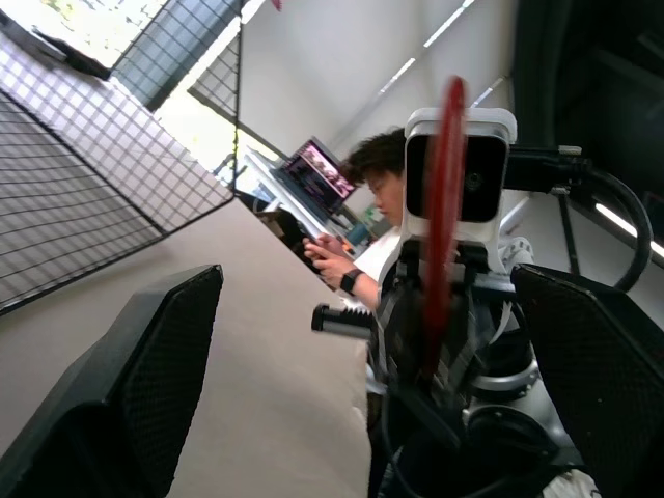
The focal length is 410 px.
**What's the as-the-crow-flies distance from point 524,293 to point 165,453, in m?**
0.080

**does point 170,411 sit closer to the lens than point 94,324 does
Answer yes or no.**
yes

**Tell me the depth offset from point 605,362 to point 524,293. Answer in m.**
0.026

**Tell me how far into the scene point 548,340 sits, measured from the camera. Answer in m.**
0.083

**What's the 3D distance point 548,340 to point 24,66, in m?**
0.519

**Which is farther from the spot the photo was taken from, point 165,453 or point 24,66?**
point 24,66

**How far apart, point to point, are point 170,411 and point 605,362, in m?**
0.074

